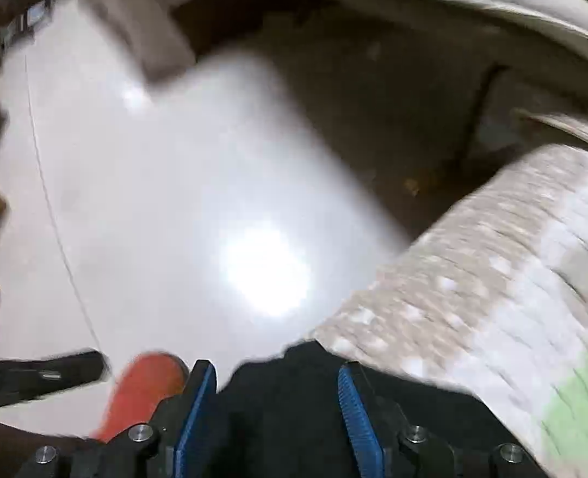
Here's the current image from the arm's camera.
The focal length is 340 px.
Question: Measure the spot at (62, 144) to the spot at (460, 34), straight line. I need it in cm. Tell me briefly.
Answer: 94.6 cm or so.

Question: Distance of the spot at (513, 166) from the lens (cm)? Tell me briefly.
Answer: Somewhere near 28.8 cm.

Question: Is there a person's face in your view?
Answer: No, no face is visible.

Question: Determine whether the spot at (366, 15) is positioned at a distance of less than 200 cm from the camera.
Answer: Yes

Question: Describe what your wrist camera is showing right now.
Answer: I see a pale, shiny floor with a bright patch of reflected light, blurred by motion or poor focus. On the right is a soft-looking surface in mottled beige, white and a bit of green, with a dark shadowy area beyond it. Dark gripper parts with blue strips and metal screws fill the bottom edge, and a rounded orange-red shape shows at the lower left.

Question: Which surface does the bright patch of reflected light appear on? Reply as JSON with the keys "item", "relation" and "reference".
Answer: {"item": "bright patch of reflected light", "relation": "on", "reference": "pale shiny floor"}

